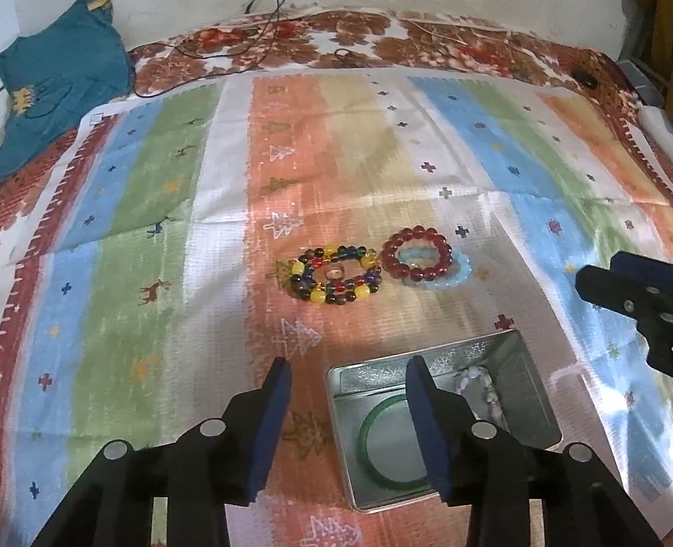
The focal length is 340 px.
Seen from the camera, pixel [304, 8] lies further off than pixel [439, 446] by about 0.654 metres.
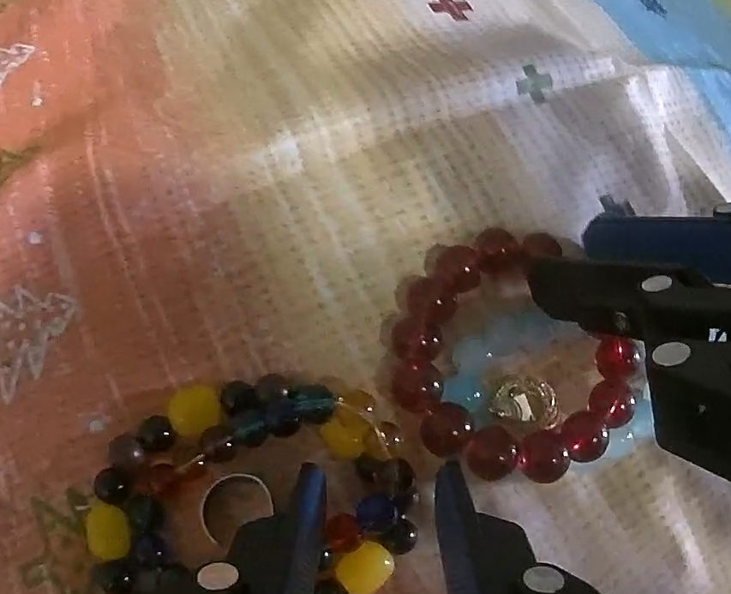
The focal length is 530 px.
Seen from the camera, pixel [620, 5] lies further off than pixel [715, 489] by about 0.097 metres.
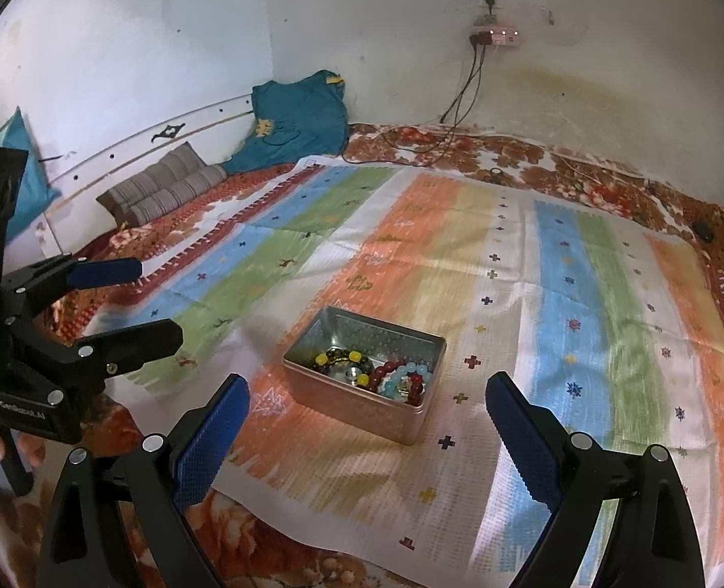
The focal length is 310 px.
Seen from the camera, the teal garment at [293, 116] lies further off than the open metal tin at [353, 410] by about 0.753 metres.
